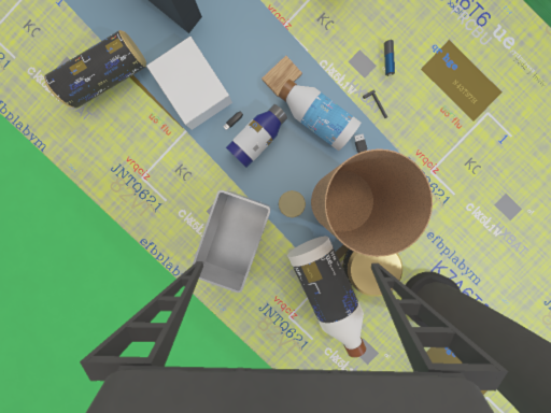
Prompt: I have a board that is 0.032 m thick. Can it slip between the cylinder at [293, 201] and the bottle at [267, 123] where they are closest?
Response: yes

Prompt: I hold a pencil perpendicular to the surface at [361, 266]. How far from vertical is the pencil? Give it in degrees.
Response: 0

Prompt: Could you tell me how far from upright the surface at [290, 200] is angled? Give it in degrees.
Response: 90

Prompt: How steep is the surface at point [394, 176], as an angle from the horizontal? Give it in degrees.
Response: 88

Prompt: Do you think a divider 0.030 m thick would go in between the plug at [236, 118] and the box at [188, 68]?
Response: no

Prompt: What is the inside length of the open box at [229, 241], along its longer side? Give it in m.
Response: 0.120

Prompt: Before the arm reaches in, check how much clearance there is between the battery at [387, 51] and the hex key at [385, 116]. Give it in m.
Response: 0.029

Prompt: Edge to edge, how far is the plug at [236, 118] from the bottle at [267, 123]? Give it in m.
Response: 0.024

